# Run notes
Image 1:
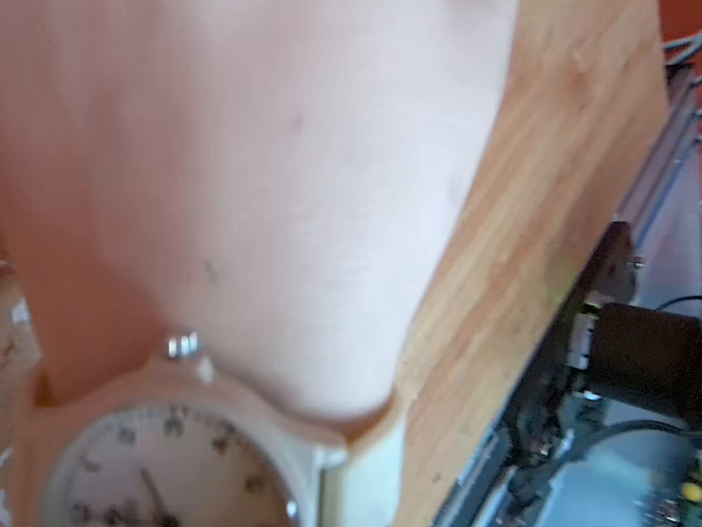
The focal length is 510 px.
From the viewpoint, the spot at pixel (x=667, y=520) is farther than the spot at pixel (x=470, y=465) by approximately 35.6 cm.
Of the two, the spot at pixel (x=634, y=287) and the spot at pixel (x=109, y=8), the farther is the spot at pixel (x=634, y=287).
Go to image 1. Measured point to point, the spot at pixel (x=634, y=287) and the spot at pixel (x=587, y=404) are 12.0 cm apart.
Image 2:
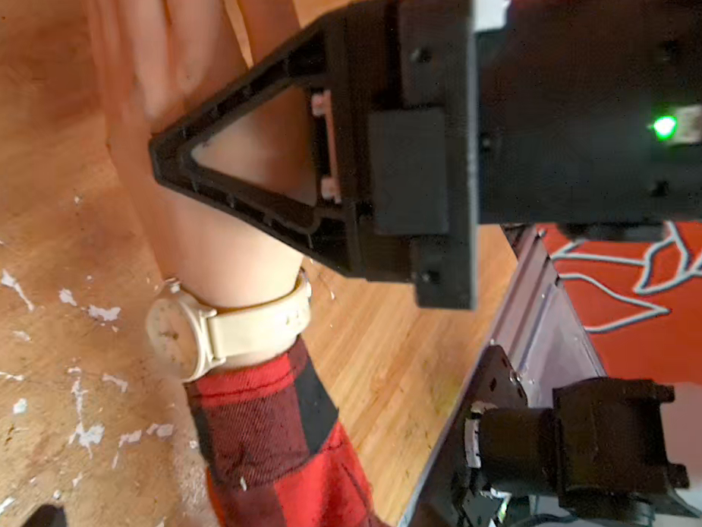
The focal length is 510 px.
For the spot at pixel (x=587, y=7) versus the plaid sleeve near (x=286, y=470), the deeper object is the plaid sleeve near (x=286, y=470).
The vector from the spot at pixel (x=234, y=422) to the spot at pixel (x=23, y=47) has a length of 21.2 cm.
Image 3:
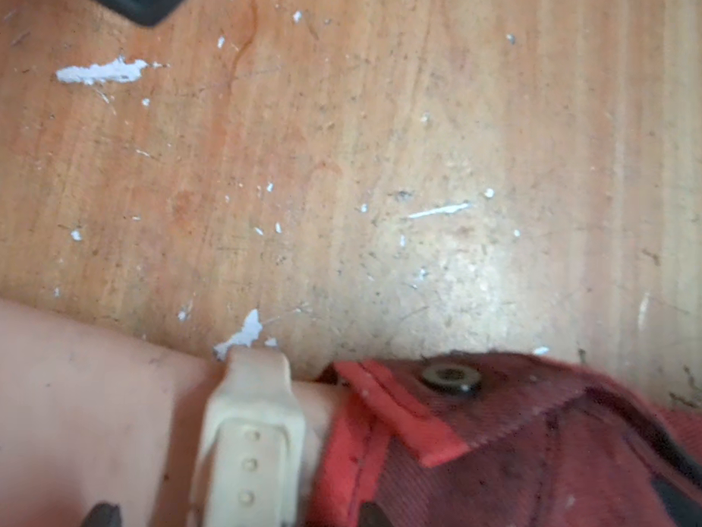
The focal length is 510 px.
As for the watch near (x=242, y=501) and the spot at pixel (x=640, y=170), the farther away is the spot at pixel (x=640, y=170).
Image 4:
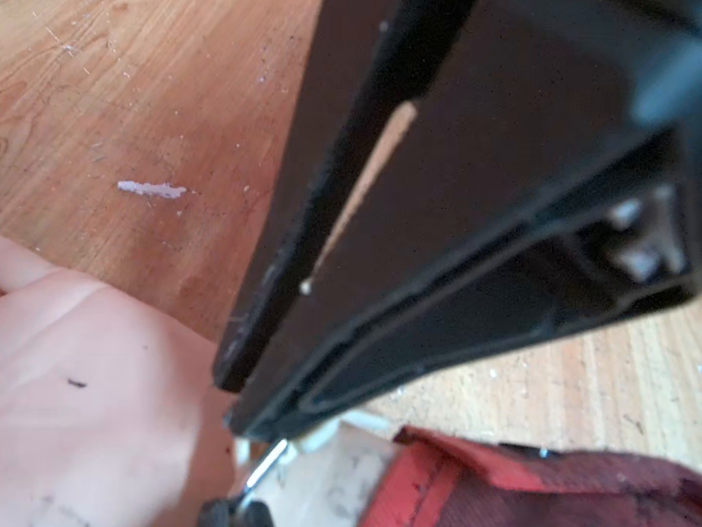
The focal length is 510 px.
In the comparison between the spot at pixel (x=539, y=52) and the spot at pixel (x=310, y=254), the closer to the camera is the spot at pixel (x=539, y=52).
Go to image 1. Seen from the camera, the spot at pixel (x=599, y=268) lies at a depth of 43.4 cm.
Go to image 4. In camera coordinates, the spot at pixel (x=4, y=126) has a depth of 19.4 cm.
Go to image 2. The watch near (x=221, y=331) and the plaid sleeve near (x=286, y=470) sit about 5.8 cm from each other.
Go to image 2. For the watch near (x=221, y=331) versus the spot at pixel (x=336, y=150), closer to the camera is the spot at pixel (x=336, y=150).
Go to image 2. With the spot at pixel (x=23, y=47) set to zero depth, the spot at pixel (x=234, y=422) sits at -3.9 cm.
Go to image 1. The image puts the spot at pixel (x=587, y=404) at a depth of 43.5 cm.
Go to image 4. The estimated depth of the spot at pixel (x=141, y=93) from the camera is 22.9 cm.
